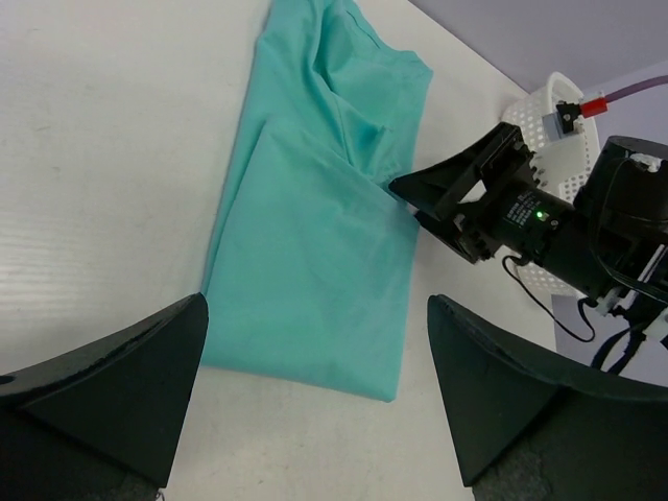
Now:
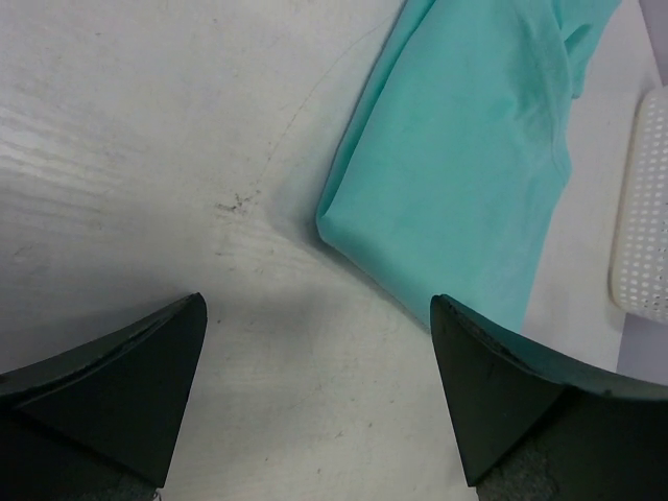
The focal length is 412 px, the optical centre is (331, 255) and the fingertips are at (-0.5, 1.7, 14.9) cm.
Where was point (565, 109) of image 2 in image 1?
[380, 194]
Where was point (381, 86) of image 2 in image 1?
[218, 242]
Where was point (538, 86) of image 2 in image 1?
[348, 191]
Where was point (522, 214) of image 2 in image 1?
[374, 276]
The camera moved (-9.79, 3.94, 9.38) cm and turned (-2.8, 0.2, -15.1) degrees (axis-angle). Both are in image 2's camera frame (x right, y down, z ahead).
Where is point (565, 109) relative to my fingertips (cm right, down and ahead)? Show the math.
Match in image 1: (380, 194)
Lens distortion: small
Corrected for the turn = (380, 194) rotated by (2.8, -0.2, 15.1) degrees = (396, 188)
Shift in x = 396 - 565 = -169 px
Pixels from centre = 396 - 331 = 65 px
Depth = (focal length · move right - pixels from centre · move ahead) / shift = (412 · (-9.79) - 65 · 9.38) / (-169) = (-4033.48 - 609.7) / (-169) = -4643.18 / (-169) = 27.5 cm
Right of the camera ≈ 15.8 cm
Down from the camera ≈ -9.9 cm
From the fingertips = (right, down, depth) - fingertips = (15.8, -9.9, 27.5) - (-0.5, 1.7, 14.9) = (16.3, -11.6, 12.6) cm
Between the fingers? no
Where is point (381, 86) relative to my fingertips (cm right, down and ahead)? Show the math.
Match in image 1: (218, 242)
Lens distortion: small
Corrected for the turn = (218, 242) rotated by (2.8, -0.2, 15.1) degrees = (226, 193)
Shift in x = 226 - 381 = -155 px
Pixels from centre = 226 - 331 = -105 px
Depth = (focal length · move right - pixels from centre · move ahead) / shift = (412 · (-9.79) - (-105) · 9.38) / (-155) = (-4033.48 - (-984.9)) / (-155) = -3048.58 / (-155) = 19.7 cm
Right of the camera = (x - centre x) · depth / focal length = (381 - 331) · 19.7 / 412 = 2.4 cm
Down from the camera = (y - centre y) · depth / focal length = (86 - 255) · 19.7 / 412 = -8.1 cm
From the fingertips = (right, down, depth) - fingertips = (2.4, -8.1, 19.7) - (-0.5, 1.7, 14.9) = (2.9, -9.8, 4.8) cm
Between the fingers? no
